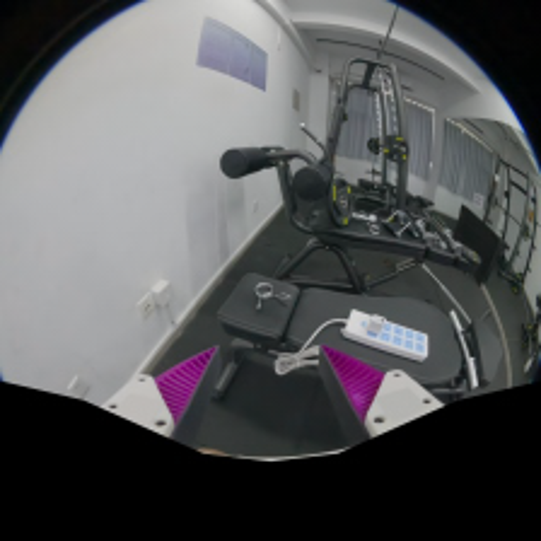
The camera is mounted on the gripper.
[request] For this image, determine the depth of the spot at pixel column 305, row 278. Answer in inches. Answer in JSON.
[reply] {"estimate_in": 57.4}
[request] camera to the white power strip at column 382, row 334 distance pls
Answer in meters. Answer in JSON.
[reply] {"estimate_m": 0.555}
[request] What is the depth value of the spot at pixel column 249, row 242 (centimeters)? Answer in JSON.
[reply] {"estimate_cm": 193.0}
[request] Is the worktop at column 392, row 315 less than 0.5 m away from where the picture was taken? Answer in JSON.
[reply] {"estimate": false}
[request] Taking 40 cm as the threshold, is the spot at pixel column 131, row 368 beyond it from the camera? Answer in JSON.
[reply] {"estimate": true}
